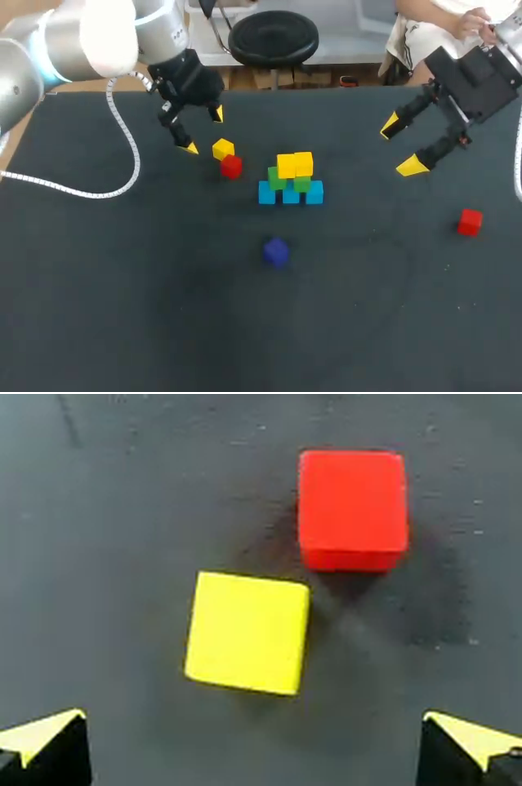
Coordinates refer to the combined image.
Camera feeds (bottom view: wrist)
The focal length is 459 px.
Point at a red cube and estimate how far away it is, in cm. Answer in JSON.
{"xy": [350, 506], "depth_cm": 13.2}
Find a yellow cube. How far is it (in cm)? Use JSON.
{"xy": [251, 630], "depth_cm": 12.9}
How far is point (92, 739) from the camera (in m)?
0.157
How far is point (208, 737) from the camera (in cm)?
15.2
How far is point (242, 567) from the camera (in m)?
0.163
